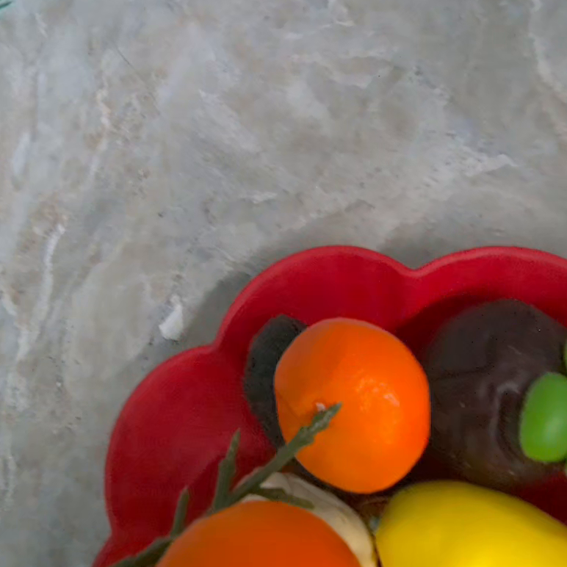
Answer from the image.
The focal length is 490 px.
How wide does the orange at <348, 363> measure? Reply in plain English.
Maybe 1.8 in.
